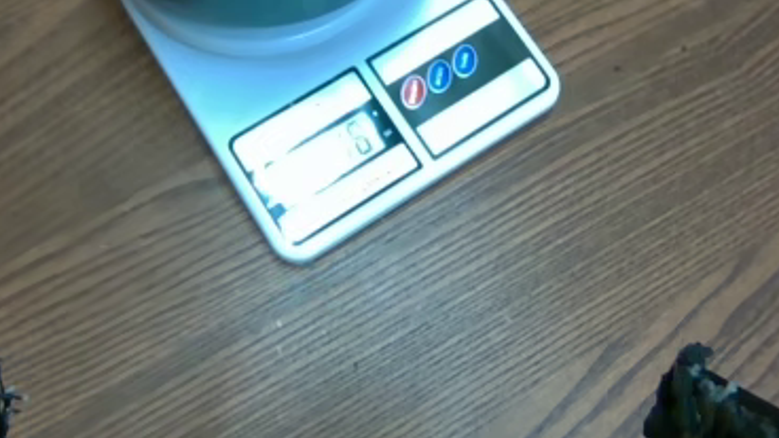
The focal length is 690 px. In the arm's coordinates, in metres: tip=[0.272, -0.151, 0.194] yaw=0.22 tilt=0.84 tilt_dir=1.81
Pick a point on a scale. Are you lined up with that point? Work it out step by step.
Scale: pixel (348, 102)
Where the gripper would land if lowered vertically: (343, 418)
Error right in the picture ≈ 0.001 m
Error up in the picture ≈ 0.132 m
Picture right, in the arm's axes = (cos(yaw), sin(yaw)) = (cos(0.22), sin(0.22)) = (0.976, 0.218)
Picture up, in the arm's axes = (-sin(yaw), cos(yaw)) = (-0.218, 0.976)
Move = error right * picture right + error up * picture up = 0.001 * (0.976, 0.218) + 0.132 * (-0.218, 0.976) = (-0.028, 0.129) m
New position = tip + move = (0.272, -0.151) + (-0.028, 0.129) = (0.244, -0.022) m
Length of the move = sqrt((-0.028)^2 + 0.129^2) = 0.132 m
Lined up (within 0.02 m)? 0.132 >= 0.02, so no
